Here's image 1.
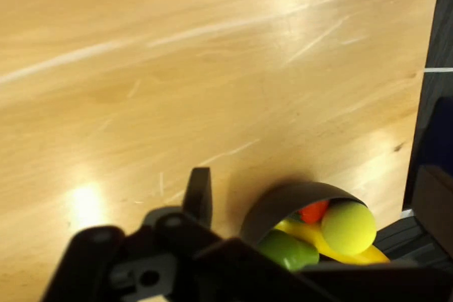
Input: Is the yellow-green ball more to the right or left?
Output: right
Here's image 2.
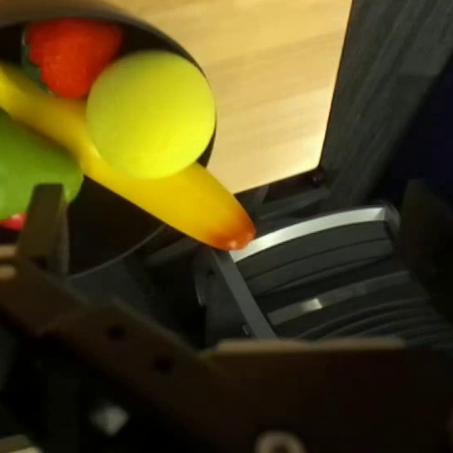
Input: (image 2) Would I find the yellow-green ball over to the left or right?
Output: left
